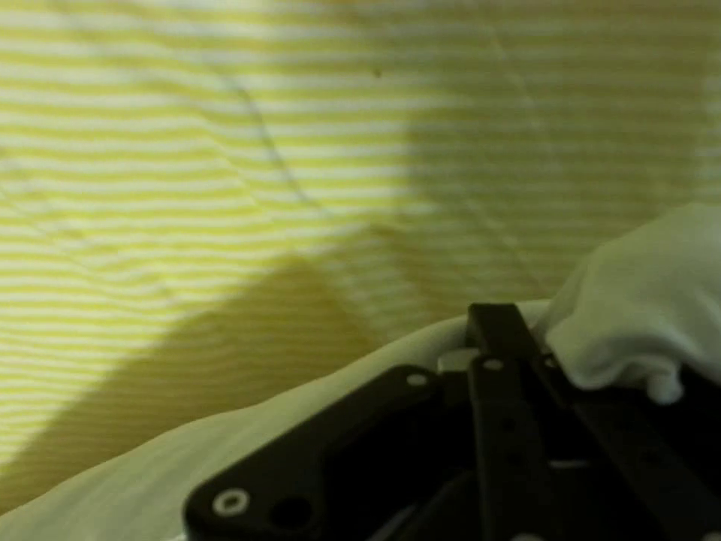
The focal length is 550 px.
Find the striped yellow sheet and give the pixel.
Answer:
(79, 248)

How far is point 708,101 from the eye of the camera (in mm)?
169

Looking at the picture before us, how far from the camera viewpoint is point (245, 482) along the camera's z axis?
0.300ft

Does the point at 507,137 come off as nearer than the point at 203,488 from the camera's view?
No

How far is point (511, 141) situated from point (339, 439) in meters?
0.12

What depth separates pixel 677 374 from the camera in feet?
0.37

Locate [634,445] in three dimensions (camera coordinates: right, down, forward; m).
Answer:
(0.045, 0.029, 0.088)

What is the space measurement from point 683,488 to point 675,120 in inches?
5.41

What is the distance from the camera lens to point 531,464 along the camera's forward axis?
0.280ft

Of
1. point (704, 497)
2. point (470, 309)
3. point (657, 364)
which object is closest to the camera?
point (704, 497)

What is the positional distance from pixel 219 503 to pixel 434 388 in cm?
5.0

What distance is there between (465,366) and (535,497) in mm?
60

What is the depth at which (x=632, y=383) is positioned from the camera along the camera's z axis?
4.46 inches

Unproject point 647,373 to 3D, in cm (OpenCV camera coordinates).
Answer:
(6.1, 2.2, 11.4)

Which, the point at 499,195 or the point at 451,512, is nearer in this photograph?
the point at 451,512

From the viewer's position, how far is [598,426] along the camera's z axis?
0.09 m

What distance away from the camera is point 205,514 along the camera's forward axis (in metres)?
0.08

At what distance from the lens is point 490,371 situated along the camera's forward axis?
0.399ft
